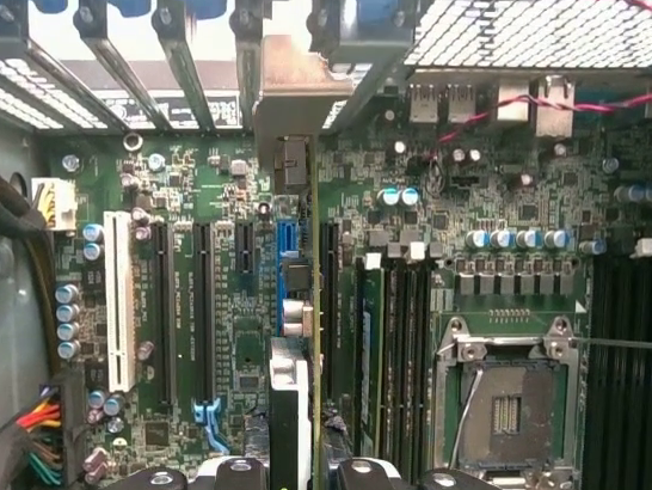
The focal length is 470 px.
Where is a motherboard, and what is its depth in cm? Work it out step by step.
Position in the image: (459, 245)
Endpoints: (65, 299), (590, 292)
Apparent size = sqrt((590 - 65)**2 + (299 - 292)**2) = 525 px
Real size ~ 26.6 cm
Distance = focal length * real size / apparent size = 470 * 26.6 / 525 = 23.8 cm
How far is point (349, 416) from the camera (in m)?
0.242
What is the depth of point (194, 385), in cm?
23.9
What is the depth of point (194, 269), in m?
0.232
